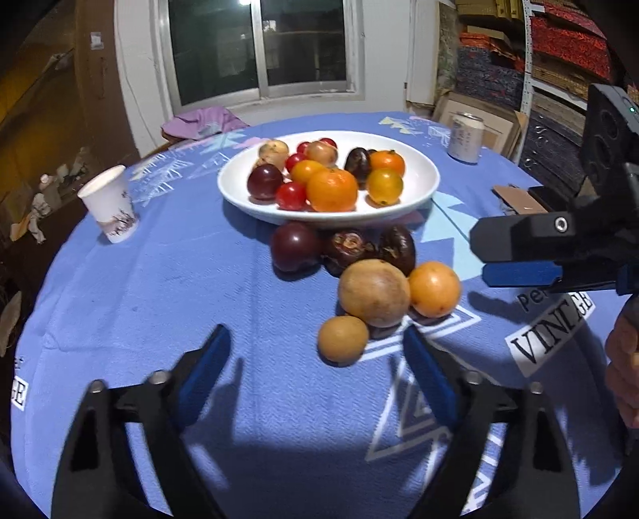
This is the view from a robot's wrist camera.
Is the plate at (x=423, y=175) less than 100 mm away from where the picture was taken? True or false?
false
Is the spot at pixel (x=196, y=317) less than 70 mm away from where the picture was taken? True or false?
false
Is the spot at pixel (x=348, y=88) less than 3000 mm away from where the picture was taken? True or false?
true
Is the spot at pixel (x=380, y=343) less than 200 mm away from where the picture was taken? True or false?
true
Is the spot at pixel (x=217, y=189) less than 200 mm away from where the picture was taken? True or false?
false
